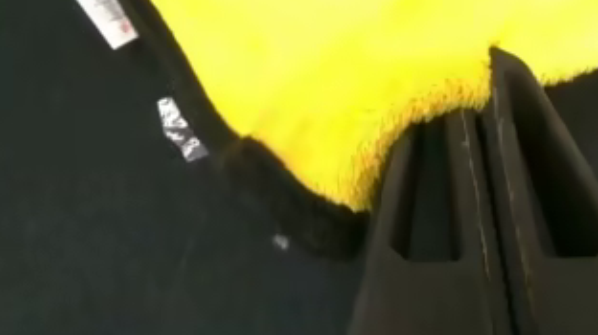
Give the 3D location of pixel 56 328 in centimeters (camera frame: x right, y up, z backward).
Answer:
(-8.5, -5.7, -23.2)

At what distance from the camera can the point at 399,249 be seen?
89 mm

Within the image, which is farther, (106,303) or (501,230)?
(106,303)

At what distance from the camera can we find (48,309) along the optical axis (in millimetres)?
232

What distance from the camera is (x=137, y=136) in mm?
234

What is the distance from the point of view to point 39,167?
9.11 inches

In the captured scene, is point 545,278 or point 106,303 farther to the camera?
point 106,303

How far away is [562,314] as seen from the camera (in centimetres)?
7.5

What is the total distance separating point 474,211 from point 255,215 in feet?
0.503

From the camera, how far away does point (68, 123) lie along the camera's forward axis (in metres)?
0.232

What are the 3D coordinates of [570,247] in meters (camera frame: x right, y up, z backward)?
(0.042, -0.012, -0.091)

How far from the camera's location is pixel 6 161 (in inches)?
9.08

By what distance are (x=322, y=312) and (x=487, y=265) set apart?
0.531 ft

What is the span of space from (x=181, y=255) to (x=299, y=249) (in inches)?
1.72

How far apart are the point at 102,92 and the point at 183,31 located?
37 mm

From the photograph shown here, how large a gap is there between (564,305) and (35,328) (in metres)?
0.203

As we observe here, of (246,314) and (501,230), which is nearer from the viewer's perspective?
(501,230)

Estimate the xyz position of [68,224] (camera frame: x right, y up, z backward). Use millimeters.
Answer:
(-81, -20, -232)

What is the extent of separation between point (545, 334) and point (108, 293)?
18.9 centimetres

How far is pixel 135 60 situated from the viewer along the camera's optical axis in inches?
9.19

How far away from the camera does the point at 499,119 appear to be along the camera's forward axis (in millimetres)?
103
